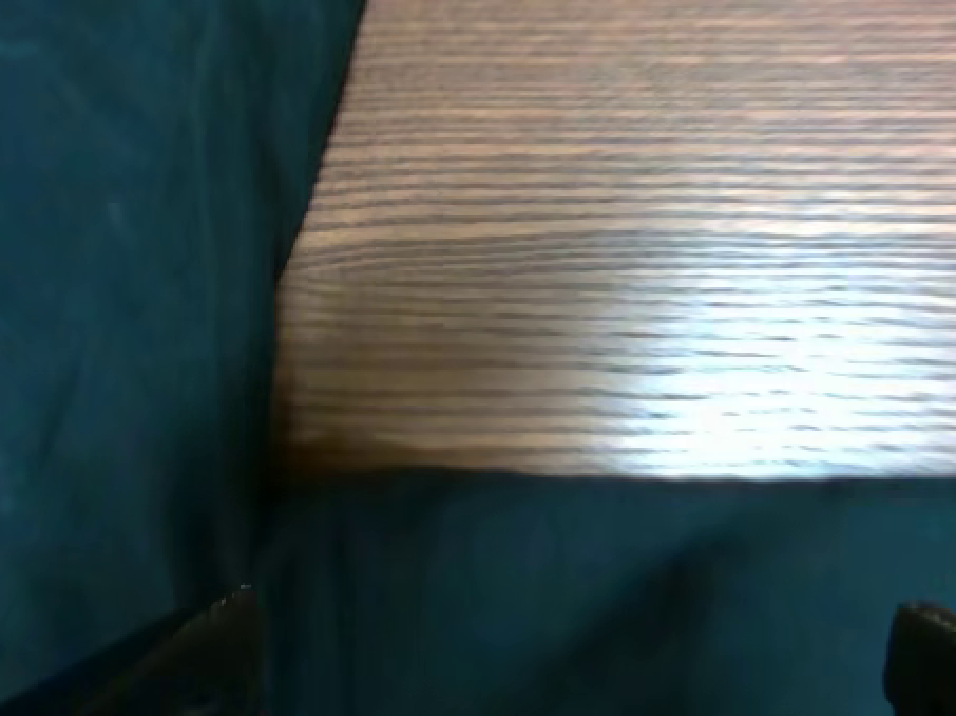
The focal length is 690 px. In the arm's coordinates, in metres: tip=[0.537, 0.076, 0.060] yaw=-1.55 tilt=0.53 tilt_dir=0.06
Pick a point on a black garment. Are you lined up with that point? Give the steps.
Black garment: at (520, 615)
Where the gripper would land: (580, 549)
Offset right in the image ≈ -0.014 m
Offset up in the image ≈ -0.016 m
Image right, in the arm's axes = (cos(yaw), sin(yaw)) = (cos(-1.55), sin(-1.55)) = (0.021, -1.000)
Image up, in the arm's axes = (-sin(yaw), cos(yaw)) = (1.000, 0.021)
Move = offset right · image right + offset up · image up = -0.014 · (0.021, -1.000) + (-0.016) · (1.000, 0.021) = (-0.016, 0.014) m
Target = tip + move = (0.537, 0.076) + (-0.016, 0.014) = (0.521, 0.090) m
Distance to move = √((-0.016)² + 0.014²) = 0.021 m
Lined up (within 0.02 m)? 0.021 ≥ 0.02, so no
